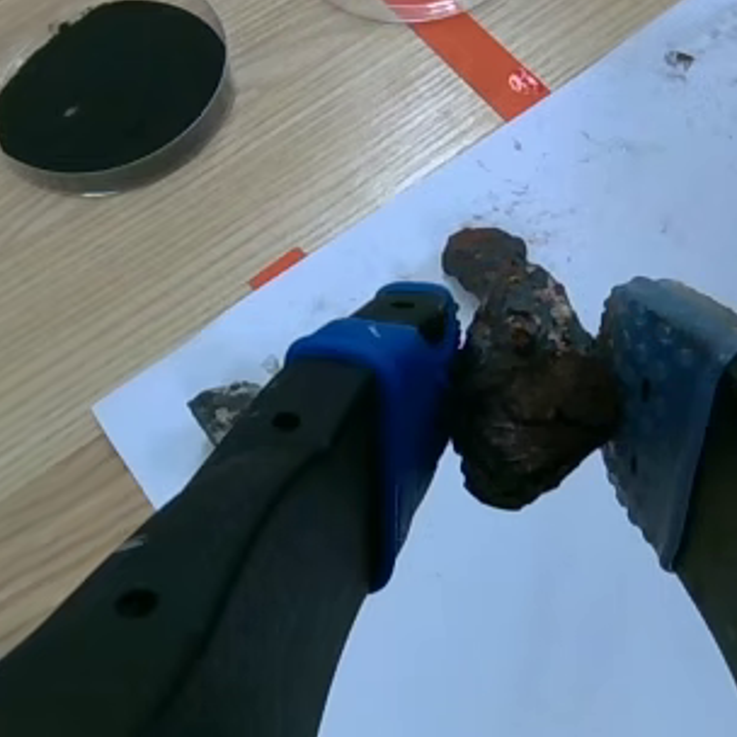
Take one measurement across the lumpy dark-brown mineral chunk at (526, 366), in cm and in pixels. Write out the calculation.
Actual span ≈ 2.3 cm
Edge pixels: (458, 371), (610, 362)
Span in pixels = sqrt((610 - 458)^2 + (371 - 362)^2) = 152 px
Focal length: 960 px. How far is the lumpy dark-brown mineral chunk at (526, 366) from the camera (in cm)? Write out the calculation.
Depth = focal length * actual span / span in pixels = 960 * 2.3 / 152 = 14.5 cm
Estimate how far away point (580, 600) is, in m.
0.253
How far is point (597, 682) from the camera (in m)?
0.245
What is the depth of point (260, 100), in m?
0.331
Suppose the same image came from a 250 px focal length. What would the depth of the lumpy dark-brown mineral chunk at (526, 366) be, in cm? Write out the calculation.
Depth = focal length * actual span / span in pixels = 250 * 2.3 / 152 = 3.8 cm
